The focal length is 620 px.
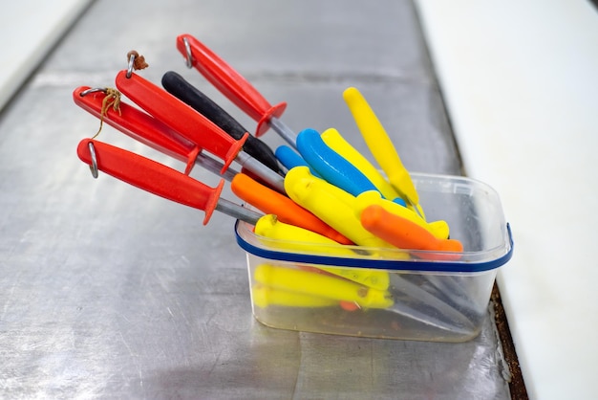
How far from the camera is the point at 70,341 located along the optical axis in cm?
46

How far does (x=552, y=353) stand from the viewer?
0.45 m

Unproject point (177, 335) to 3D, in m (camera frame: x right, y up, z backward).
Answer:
(-0.09, -0.10, -0.47)

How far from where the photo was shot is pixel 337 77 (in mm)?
824

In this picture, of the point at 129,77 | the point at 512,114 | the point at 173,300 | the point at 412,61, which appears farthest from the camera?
the point at 412,61

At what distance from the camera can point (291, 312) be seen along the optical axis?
0.46m

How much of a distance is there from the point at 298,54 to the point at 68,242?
453 mm

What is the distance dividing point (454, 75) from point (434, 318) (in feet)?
1.43

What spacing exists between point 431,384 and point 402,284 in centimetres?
7

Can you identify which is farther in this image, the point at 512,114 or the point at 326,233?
the point at 512,114

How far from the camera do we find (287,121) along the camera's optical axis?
0.73 metres

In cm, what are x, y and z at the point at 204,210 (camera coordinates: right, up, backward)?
(-6, -1, -42)

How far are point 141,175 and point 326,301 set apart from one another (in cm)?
16

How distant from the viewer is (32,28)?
0.90 metres

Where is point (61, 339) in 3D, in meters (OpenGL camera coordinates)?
(-0.18, -0.10, -0.47)

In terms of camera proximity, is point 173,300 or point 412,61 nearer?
point 173,300

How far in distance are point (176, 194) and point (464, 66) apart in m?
0.53

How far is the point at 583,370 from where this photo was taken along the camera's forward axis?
433 mm

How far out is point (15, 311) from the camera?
49cm

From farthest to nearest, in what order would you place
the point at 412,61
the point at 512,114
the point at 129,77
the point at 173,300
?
the point at 412,61, the point at 512,114, the point at 173,300, the point at 129,77

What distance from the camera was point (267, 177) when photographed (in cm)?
44

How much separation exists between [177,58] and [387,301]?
55 cm

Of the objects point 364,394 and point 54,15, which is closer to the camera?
point 364,394
